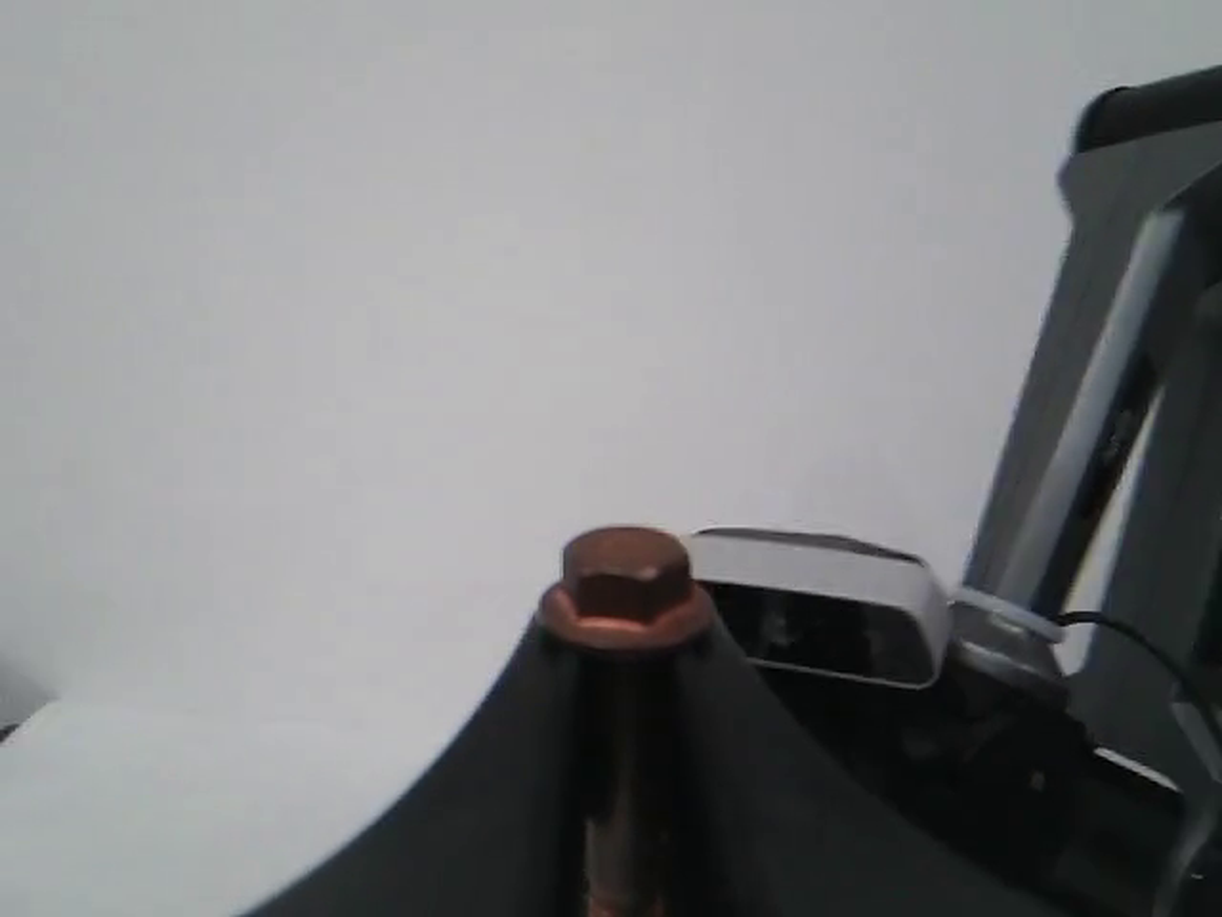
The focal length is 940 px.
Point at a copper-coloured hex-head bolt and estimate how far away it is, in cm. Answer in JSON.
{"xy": [625, 593], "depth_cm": 9.6}
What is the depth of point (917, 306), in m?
0.670
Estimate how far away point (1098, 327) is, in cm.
33.6
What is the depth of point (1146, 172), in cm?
34.6
